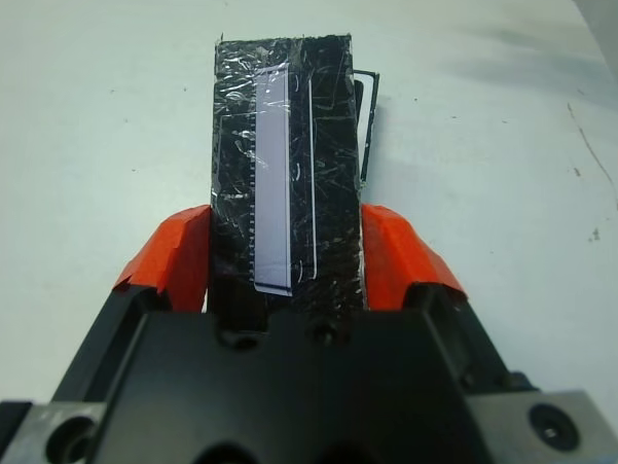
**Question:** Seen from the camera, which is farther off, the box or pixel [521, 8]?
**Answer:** Pixel [521, 8]

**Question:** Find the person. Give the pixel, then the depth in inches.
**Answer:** I can't spot any person.

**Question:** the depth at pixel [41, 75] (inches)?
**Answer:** 9.2 in

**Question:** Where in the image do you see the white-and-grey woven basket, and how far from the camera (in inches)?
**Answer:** The camera can't see the white-and-grey woven basket from here.

